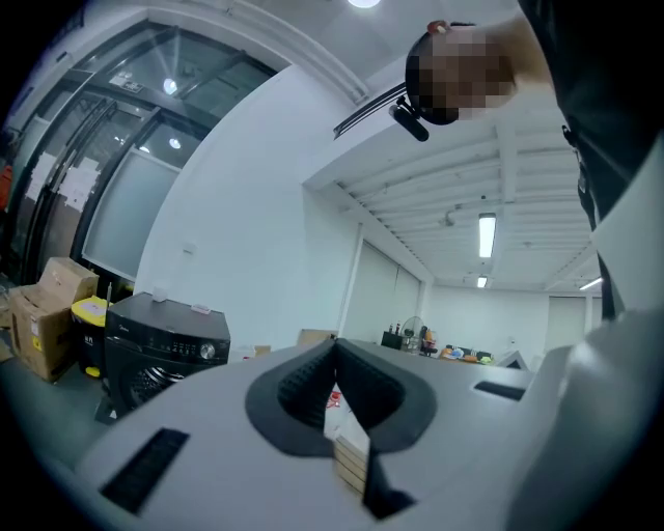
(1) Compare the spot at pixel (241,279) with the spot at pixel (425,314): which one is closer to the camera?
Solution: spot at pixel (241,279)
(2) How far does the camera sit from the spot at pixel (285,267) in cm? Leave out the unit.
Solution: 164
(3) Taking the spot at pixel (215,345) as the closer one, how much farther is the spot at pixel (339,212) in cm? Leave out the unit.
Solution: 163
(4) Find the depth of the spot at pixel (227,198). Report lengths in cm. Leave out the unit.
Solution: 122
